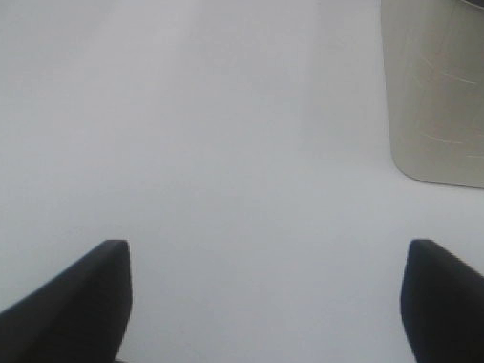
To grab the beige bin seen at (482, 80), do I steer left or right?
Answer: For the beige bin seen at (482, 80), it's right.
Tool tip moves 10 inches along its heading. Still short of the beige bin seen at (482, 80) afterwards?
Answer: No
